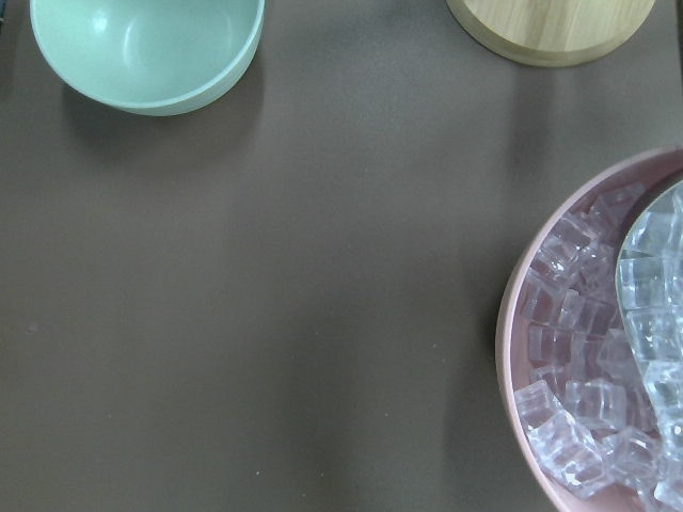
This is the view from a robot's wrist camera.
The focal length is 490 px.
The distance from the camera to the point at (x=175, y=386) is 31.7 centimeters.
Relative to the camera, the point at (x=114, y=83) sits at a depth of 31.4 centimeters.
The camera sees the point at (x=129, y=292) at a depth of 32.3 centimeters.
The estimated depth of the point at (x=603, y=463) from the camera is 24.9 centimeters.
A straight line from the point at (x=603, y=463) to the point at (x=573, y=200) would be 13.6 centimeters long.
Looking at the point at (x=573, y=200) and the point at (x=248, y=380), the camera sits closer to the point at (x=573, y=200).
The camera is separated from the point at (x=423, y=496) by 30.7 centimeters.
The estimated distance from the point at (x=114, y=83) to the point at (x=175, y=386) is 19.8 centimeters.
